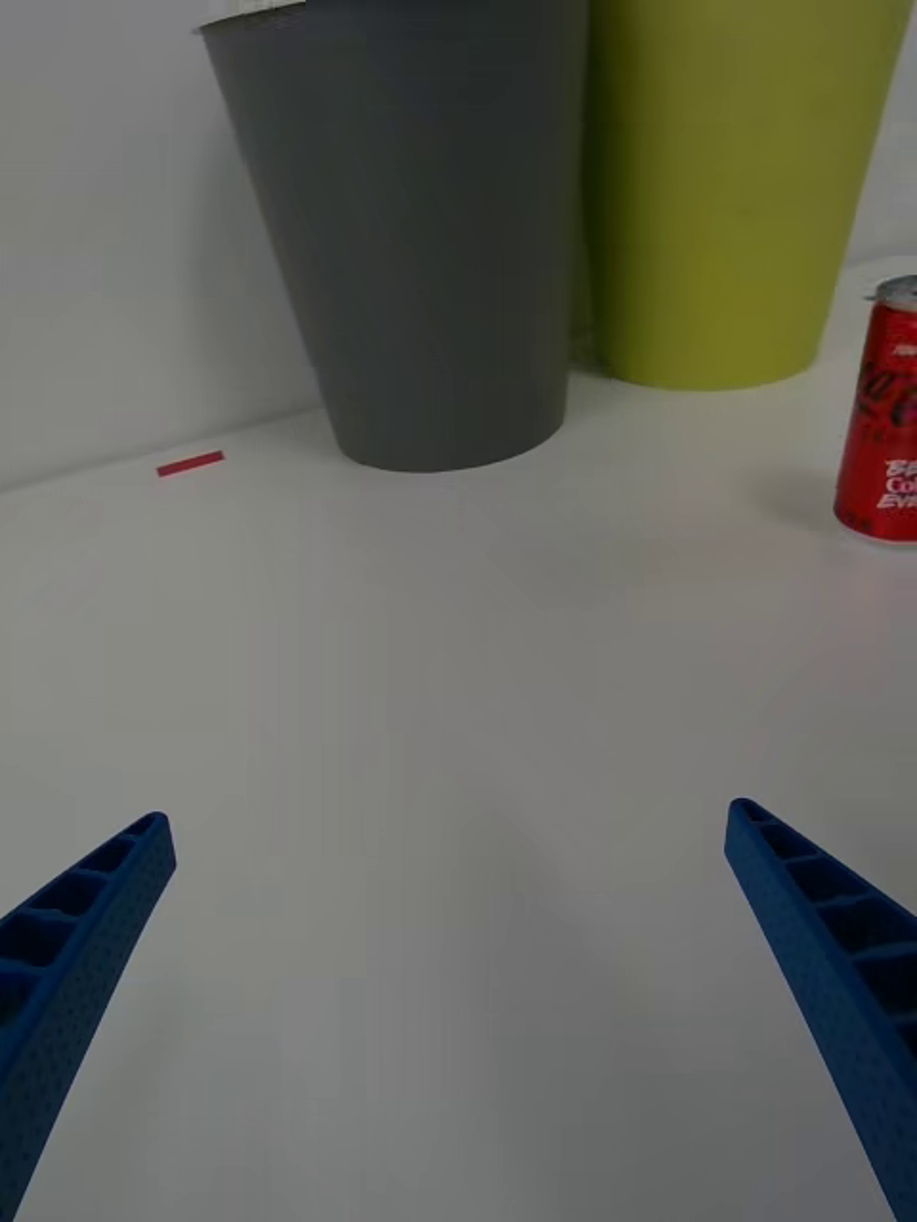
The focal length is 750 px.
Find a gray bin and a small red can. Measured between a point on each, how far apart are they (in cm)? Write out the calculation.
Gray bin: at (419, 205), depth ≈ 35.6 cm
Small red can: at (877, 485), depth ≈ 32.0 cm
Gap in the image plane ≈ 24.3 cm
Depth gap = 35.6 - 32.0 = 3.6 cm
Distance = √(gap in the image plane² + depth gap²) = √(24.3² + 3.6²) = 24.6 cm
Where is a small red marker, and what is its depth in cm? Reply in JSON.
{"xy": [214, 455], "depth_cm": 51.7}
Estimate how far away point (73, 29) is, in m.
0.410
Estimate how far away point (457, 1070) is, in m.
0.178
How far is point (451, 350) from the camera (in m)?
0.406
